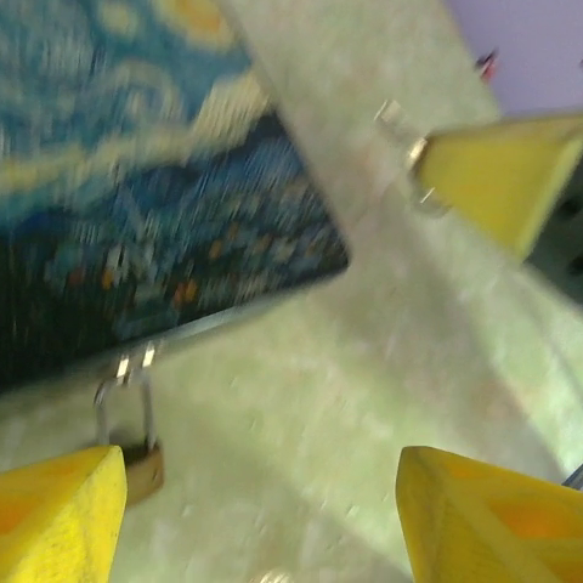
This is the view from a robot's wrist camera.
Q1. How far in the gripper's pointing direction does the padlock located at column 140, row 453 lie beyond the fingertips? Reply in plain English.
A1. Approximately 3.2 inches.

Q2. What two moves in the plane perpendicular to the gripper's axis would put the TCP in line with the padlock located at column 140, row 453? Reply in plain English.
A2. That's 2.2 inches to the left and 3.8 inches down.

